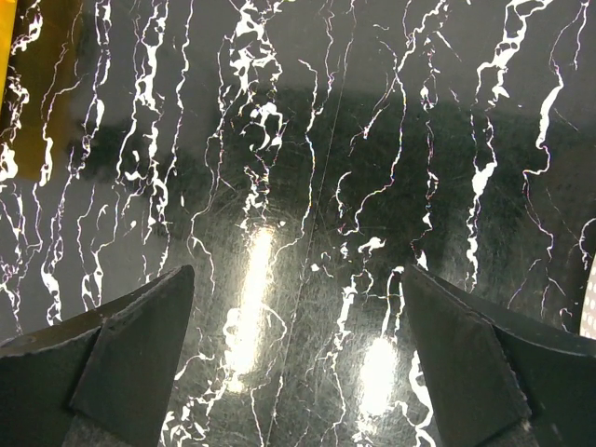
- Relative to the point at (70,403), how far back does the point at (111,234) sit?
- roughly 11.8 inches
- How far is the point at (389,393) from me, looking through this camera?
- roughly 12.1 inches
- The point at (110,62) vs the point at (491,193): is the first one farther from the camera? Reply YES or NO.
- YES
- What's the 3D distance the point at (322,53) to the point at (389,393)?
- roughly 11.8 inches
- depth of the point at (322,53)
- roughly 12.5 inches
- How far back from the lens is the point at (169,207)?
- roughly 13.9 inches
